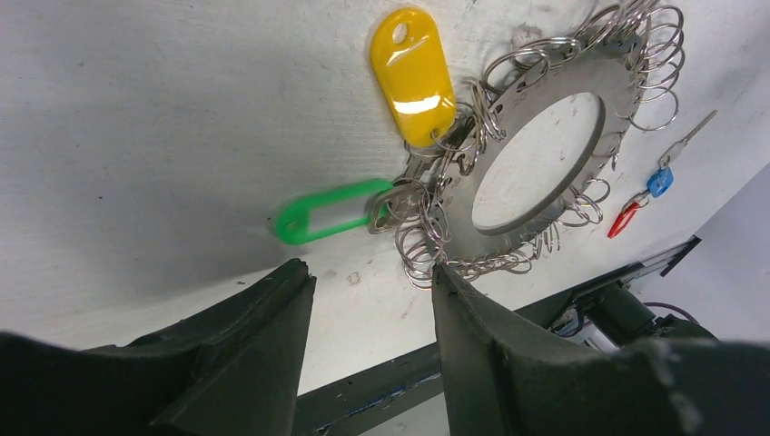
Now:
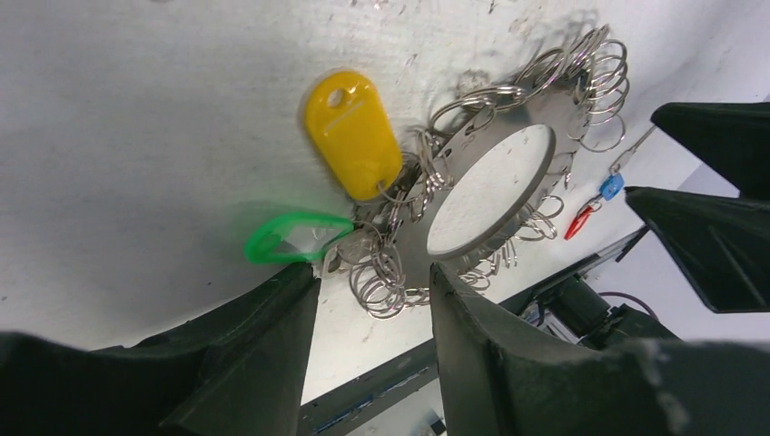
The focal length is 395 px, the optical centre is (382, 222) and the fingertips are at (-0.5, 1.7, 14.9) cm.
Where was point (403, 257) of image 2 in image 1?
[450, 220]
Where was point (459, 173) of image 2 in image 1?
[508, 134]
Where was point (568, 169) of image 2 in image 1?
[616, 150]
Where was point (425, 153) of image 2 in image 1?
[478, 103]
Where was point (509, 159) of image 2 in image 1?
[557, 131]
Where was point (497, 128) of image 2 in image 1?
[547, 89]
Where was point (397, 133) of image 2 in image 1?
[453, 82]
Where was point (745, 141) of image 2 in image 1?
out of view
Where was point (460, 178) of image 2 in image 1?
[508, 142]
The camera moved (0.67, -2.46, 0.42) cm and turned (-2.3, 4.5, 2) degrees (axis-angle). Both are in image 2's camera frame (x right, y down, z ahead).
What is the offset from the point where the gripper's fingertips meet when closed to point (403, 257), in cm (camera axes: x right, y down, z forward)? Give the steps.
Match in image 1: (450, 220)
Lens distortion: small
Without the rotation = (450, 220) rotated by (2.3, -4.5, -2) degrees = (418, 202)
Shift in y = 202 − 257 = -55 px
Pixels from centre = 202 − 222 = -20 px
Depth = (focal length × move down − pixels from centre × move ahead) ÷ shift = (395 × (-2.46) − (-20) × 0.42) ÷ (-55) = (-971.7 − (-8.4)) ÷ (-55) = -963.3 ÷ (-55) = 17.5 cm
Right of the camera = (x − centre x) × depth ÷ focal length = (403 − 382) × 17.5 ÷ 395 = 0.9 cm
Down from the camera = (y − centre y) × depth ÷ focal length = (257 − 222) × 17.5 ÷ 395 = 1.6 cm
From the fingertips = (right, down, depth) − fingertips = (0.9, 1.6, 17.5) − (-0.5, 1.7, 14.9) = (1.4, -0.1, 2.6) cm
Between the fingers? no
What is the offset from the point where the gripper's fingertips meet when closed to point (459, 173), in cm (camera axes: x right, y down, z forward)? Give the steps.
Match in image 1: (508, 134)
Lens distortion: small
Without the rotation = (508, 134) rotated by (2.3, -4.5, -2) degrees = (472, 115)
Shift in y = 115 − 173 = -58 px
Pixels from centre = 115 − 222 = -107 px
Depth = (focal length × move down − pixels from centre × move ahead) ÷ shift = (395 × (-2.46) − (-107) × 0.42) ÷ (-58) = (-971.7 − (-44.94)) ÷ (-58) = -926.76 ÷ (-58) = 16.0 cm
Right of the camera = (x − centre x) × depth ÷ focal length = (459 − 382) × 16.0 ÷ 395 = 3.1 cm
Down from the camera = (y − centre y) × depth ÷ focal length = (173 − 222) × 16.0 ÷ 395 = -2.0 cm
From the fingertips = (right, down, depth) − fingertips = (3.1, -2.0, 16.0) − (-0.5, 1.7, 14.9) = (3.6, -3.7, 1.1) cm
Between the fingers? no
